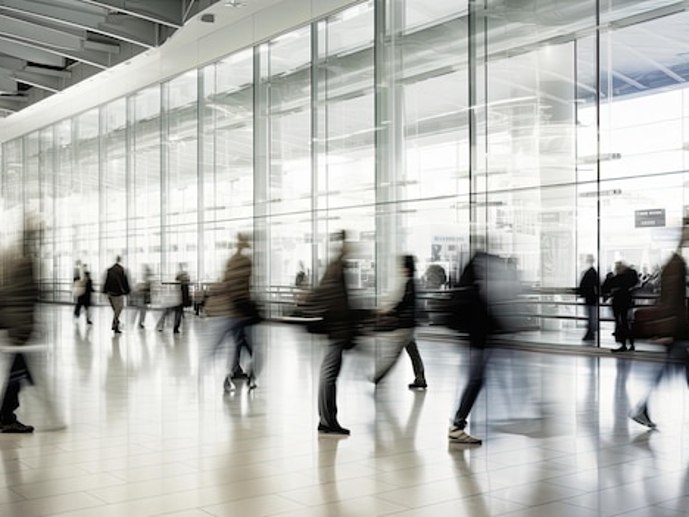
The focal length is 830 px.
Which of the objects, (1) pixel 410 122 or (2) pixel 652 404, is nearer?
(2) pixel 652 404

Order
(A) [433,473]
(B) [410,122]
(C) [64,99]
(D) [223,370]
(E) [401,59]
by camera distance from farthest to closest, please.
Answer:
1. (C) [64,99]
2. (B) [410,122]
3. (D) [223,370]
4. (E) [401,59]
5. (A) [433,473]

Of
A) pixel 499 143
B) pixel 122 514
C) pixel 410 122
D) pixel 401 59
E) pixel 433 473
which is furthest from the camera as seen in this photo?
pixel 410 122

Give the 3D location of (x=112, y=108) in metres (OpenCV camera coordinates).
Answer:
(-7.28, -4.71, 25.90)

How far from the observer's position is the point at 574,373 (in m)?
11.9

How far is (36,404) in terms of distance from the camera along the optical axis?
9705mm

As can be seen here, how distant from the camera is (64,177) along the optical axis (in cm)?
3075

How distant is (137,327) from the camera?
69.7ft

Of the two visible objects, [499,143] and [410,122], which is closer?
[499,143]

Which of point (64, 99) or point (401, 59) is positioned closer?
point (401, 59)

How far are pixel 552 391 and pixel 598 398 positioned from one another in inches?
36.0

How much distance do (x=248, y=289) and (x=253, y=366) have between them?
4.55 ft

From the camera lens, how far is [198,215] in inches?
835

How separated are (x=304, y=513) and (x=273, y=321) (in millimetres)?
13316

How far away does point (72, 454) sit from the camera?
22.5 ft

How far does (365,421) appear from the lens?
848cm

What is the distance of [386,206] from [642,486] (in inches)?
325

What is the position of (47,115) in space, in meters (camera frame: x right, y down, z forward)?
(-10.04, -4.83, 27.87)

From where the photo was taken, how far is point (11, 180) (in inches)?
1201

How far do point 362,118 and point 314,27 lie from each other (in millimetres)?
3952

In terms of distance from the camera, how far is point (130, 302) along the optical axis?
76.6 feet

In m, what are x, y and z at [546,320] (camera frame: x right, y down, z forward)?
(2.41, 0.74, 9.97)

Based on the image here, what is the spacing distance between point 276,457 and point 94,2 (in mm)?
12280
